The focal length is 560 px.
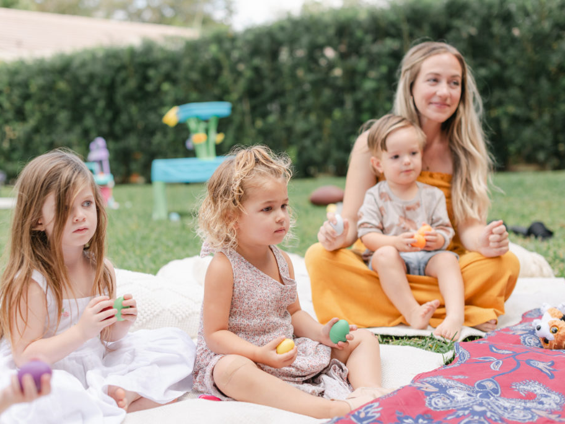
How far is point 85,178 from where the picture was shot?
215 cm

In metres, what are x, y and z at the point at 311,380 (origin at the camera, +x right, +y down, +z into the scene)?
(0.12, 0.68, 2.25)

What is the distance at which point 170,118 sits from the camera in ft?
27.0

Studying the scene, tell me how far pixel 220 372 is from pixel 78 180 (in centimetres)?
90

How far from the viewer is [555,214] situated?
6374 millimetres

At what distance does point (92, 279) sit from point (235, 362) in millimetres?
726

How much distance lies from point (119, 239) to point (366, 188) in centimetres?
336

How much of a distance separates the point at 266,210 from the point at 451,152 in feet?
5.86

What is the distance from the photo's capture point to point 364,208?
3.20 metres

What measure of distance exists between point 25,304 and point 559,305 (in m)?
2.36

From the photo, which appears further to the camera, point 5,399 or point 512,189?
point 512,189

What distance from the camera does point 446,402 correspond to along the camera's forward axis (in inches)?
70.9

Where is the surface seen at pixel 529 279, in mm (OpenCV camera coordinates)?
(1647, 452, 3781)

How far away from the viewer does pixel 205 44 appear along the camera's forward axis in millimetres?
11367

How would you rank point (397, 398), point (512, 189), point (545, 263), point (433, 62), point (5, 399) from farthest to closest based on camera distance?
point (512, 189) → point (545, 263) → point (433, 62) → point (397, 398) → point (5, 399)

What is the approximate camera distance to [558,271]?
405 centimetres

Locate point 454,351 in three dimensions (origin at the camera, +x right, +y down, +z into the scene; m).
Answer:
(0.79, 0.64, 2.60)

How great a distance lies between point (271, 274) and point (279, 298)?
106 millimetres

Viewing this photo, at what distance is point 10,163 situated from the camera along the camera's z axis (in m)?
13.3

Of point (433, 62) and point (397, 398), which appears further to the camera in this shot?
point (433, 62)

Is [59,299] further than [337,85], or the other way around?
[337,85]

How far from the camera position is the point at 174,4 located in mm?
35856

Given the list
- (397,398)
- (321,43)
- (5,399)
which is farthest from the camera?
(321,43)
